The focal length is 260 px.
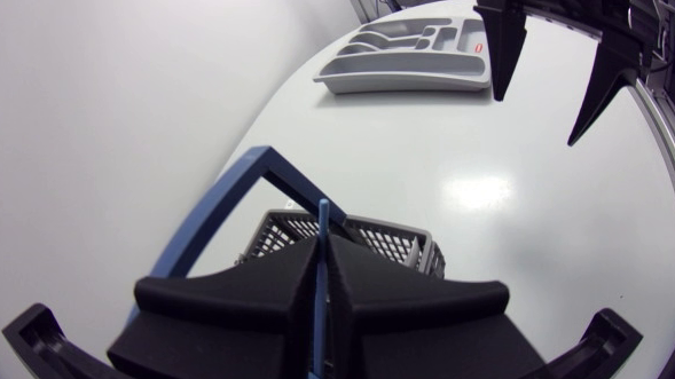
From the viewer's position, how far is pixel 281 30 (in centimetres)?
74.4

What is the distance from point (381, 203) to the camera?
0.331 metres

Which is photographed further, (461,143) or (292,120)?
(292,120)

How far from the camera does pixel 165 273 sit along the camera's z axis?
8.3 centimetres

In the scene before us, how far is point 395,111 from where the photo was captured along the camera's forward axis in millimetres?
425

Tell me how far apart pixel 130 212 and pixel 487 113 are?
66.4 cm

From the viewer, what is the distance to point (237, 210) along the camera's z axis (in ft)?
1.492

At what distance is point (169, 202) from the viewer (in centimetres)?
47.8

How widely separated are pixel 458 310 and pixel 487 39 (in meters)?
0.211

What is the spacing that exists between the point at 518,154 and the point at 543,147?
1.65 inches

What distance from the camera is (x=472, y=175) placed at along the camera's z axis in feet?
0.955

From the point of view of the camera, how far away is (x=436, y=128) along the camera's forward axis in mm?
362

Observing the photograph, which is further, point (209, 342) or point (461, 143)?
point (461, 143)

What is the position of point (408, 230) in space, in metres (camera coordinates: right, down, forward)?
(0.046, 0.027, 0.162)

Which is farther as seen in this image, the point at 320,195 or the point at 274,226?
the point at 274,226

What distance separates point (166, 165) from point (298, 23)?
699 mm

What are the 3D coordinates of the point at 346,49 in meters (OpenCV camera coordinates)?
(0.026, -0.338, 0.565)

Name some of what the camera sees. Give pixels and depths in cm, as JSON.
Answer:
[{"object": "organizer", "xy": [408, 57], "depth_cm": 44.7}]
